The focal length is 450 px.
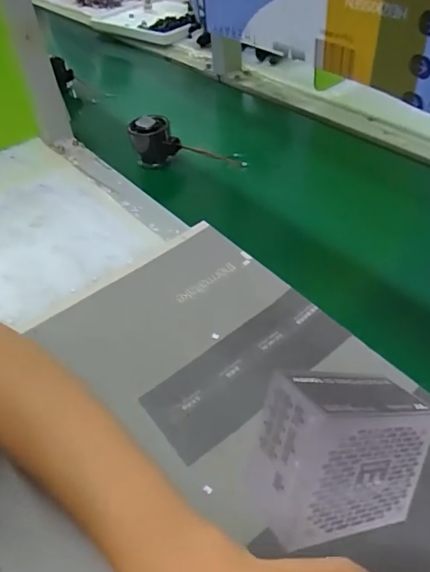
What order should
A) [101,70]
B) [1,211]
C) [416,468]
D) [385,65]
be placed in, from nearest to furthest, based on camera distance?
[385,65], [416,468], [1,211], [101,70]

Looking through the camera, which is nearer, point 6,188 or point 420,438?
point 420,438

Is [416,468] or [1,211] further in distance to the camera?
[1,211]

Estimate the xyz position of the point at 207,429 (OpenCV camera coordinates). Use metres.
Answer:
(-0.006, 0.107, 0.338)

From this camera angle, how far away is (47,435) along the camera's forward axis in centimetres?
26.2

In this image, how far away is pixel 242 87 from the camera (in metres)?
0.84

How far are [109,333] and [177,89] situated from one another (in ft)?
2.37

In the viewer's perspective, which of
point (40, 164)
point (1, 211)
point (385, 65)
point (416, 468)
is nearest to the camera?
point (385, 65)

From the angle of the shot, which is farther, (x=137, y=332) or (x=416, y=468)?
(x=137, y=332)

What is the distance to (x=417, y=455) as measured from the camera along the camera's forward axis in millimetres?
307

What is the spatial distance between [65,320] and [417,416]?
1.119ft

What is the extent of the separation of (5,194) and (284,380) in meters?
0.46

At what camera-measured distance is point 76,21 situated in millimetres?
1184

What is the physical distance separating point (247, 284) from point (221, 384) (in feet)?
0.39

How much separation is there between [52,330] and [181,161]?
0.968 ft

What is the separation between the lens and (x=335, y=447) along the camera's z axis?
31.6 centimetres

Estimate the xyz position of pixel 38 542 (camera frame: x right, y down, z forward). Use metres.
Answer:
(-0.113, 0.164, 0.289)

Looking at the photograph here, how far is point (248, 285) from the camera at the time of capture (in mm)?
445

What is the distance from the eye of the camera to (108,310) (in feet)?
1.55

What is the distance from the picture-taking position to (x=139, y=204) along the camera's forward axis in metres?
0.56

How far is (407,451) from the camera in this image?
0.31 metres

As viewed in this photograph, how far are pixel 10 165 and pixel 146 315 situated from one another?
36.3 cm

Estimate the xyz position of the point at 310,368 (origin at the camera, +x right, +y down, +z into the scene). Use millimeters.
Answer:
(76, 65, 359)
